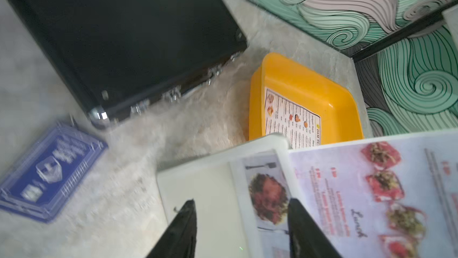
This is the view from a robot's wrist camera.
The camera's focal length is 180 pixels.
Measured at the fingertips, my distance to the yellow tray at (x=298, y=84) is 443 millimetres.
Measured at the fingertips, my distance to the black case at (x=133, y=28) is 281 millimetres.
